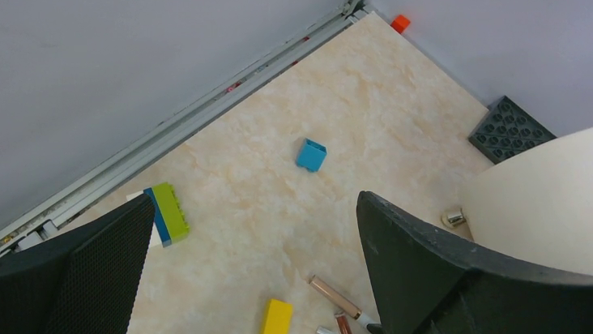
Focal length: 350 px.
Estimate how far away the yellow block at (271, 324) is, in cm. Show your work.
Actual size ≈ 2.7 cm
Edges: (263, 322), (288, 329)
Apparent size = √((288 - 263)² + (329 - 322)²) = 26 px
Depth = focal length · actual size / apparent size = 350 · 2.7 / 26 = 36.3 cm
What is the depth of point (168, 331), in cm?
36.5
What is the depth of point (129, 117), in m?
0.441
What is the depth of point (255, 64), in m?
0.591
